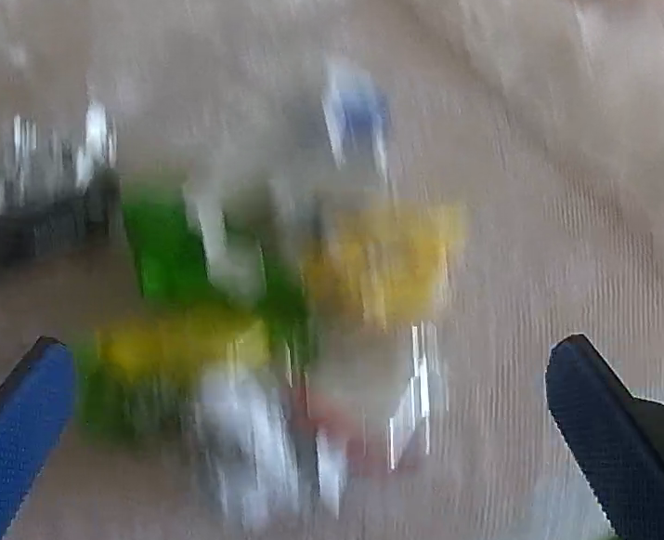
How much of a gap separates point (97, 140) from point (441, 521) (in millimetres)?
277

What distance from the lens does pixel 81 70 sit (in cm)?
36.6

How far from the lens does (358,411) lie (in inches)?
8.20

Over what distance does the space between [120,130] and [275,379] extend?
0.195 meters

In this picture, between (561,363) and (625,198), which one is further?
(625,198)

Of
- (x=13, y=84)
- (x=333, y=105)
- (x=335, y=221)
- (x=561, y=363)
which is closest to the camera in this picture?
(x=561, y=363)

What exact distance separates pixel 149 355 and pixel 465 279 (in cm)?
14.4

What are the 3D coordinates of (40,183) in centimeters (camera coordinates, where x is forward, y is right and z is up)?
(32.6, -18.4, 5.0)

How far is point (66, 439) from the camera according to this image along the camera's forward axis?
0.856 feet

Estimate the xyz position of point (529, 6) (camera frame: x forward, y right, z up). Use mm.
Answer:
(303, 121, 154)

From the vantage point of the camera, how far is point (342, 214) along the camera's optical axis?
0.730 feet

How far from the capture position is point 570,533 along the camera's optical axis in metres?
0.220

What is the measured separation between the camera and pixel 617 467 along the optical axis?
8.6cm

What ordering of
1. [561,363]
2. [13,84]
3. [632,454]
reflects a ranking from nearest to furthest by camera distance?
[632,454], [561,363], [13,84]

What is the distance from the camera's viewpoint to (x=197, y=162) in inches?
12.27

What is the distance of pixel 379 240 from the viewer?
228mm

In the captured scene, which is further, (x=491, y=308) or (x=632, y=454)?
(x=491, y=308)

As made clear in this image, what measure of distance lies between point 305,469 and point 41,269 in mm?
202

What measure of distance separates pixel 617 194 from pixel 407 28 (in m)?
0.160

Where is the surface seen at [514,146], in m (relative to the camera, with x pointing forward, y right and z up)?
(0.279, 0.094, 0.061)

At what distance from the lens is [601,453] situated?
0.304ft

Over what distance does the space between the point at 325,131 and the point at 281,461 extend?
0.117 m

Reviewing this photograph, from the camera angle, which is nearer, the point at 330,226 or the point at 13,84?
the point at 330,226
